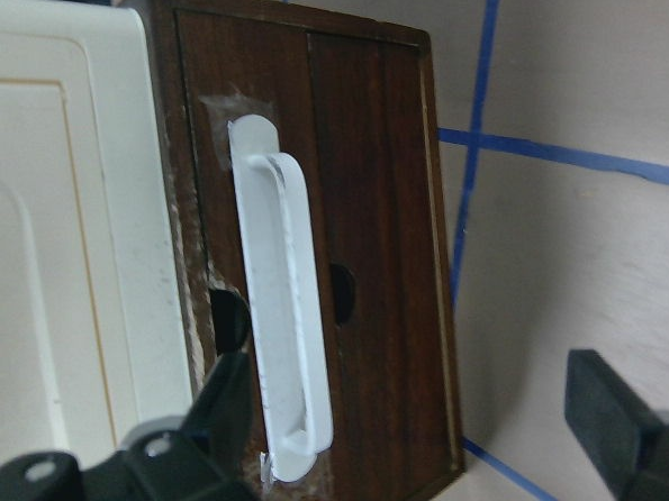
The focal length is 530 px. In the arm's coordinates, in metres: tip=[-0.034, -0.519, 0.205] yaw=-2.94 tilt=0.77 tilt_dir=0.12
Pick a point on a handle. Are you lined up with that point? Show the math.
Handle: pixel (271, 191)
Spot straight below the gripper: (643, 254)
Offset right in the picture ≈ -0.140 m
Offset up in the picture ≈ 0.041 m
Picture right, in the arm's axes = (cos(yaw), sin(yaw)) = (cos(-2.94), sin(-2.94)) = (-0.980, -0.200)
Picture up, in the arm's axes = (-sin(yaw), cos(yaw)) = (0.200, -0.980)
Move = offset right · picture right + offset up · picture up = -0.140 · (-0.980, -0.200) + 0.041 · (0.200, -0.980) = (0.145, -0.012) m
Goal = tip + move = (-0.034, -0.519) + (0.145, -0.012) = (0.111, -0.531) m
Distance to move = √(0.145² + (-0.012)²) = 0.145 m
Lined up (within 0.02 m)? 0.145 ≥ 0.02, so no
